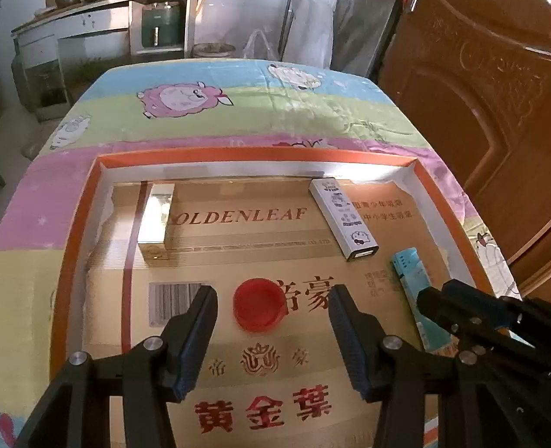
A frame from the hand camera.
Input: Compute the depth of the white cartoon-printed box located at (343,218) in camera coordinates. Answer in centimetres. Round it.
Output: 20 cm.
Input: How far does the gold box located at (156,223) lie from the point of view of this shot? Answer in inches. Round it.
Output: 6 in.
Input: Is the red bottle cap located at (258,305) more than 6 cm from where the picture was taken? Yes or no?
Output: Yes.
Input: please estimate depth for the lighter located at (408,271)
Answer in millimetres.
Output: 178 mm.
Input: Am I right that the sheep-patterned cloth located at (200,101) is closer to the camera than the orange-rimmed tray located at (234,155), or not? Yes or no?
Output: No.
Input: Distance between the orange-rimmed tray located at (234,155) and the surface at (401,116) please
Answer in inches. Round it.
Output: 13 in.
